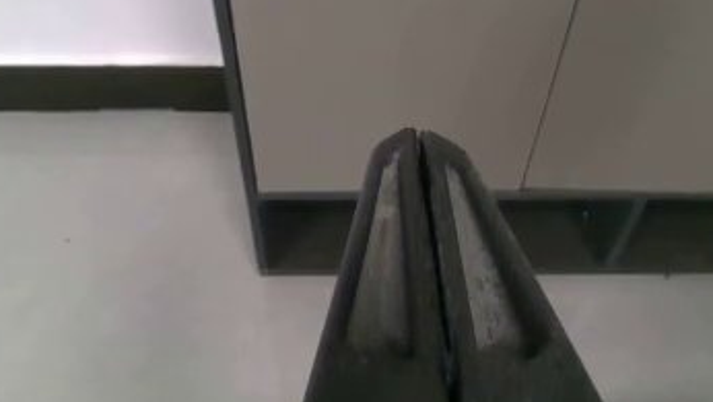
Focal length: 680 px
Out of pixel 27,380 and pixel 421,27, the one further from the camera is pixel 27,380.
The camera depth at pixel 707,143 is forty-three centimetres.
Of pixel 17,89 and pixel 58,314, the camera is closer to pixel 58,314.
From the lens, pixel 56,260 is about fifty-five centimetres away.
